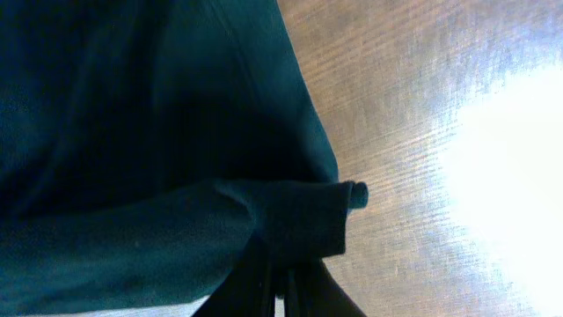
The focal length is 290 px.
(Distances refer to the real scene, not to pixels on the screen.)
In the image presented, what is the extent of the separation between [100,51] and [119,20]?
0.017 meters

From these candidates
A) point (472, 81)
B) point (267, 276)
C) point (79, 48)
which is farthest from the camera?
point (79, 48)

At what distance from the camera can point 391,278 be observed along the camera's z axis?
148mm

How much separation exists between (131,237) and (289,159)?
90 mm

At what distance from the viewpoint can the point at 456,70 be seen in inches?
4.35

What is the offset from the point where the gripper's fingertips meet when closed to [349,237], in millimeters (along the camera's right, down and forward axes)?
(36, 6, 51)

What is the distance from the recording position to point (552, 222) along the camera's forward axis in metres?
0.121

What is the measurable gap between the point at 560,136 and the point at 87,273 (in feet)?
0.757

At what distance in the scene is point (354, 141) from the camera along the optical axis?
128 mm

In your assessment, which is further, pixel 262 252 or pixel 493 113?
pixel 493 113

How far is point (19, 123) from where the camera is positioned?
0.152m

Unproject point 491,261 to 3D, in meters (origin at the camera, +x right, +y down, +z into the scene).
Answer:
(0.100, 0.049, 0.133)

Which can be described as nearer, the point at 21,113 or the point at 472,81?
the point at 472,81

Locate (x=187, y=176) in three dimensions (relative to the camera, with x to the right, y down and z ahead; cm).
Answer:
(-4.4, 0.9, 13.9)

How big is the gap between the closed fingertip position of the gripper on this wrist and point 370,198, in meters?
0.062

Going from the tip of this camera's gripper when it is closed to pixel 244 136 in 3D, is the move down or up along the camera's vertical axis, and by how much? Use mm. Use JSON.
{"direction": "up", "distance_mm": 45}

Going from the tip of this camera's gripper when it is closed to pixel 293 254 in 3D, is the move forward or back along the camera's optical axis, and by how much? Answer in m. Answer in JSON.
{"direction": "back", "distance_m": 0.018}

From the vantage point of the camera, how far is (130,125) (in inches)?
5.47

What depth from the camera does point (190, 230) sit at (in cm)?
13.7

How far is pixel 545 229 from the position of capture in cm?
12.3

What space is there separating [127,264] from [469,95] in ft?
0.584

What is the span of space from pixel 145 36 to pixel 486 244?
0.180 metres

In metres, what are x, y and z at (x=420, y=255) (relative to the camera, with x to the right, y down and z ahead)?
(0.070, 0.049, 0.140)

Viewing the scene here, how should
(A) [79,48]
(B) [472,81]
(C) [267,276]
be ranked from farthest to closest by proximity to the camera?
1. (A) [79,48]
2. (B) [472,81]
3. (C) [267,276]

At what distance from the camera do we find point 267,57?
0.120m

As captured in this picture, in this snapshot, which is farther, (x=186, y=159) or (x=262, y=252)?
(x=186, y=159)

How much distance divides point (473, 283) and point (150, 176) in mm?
168
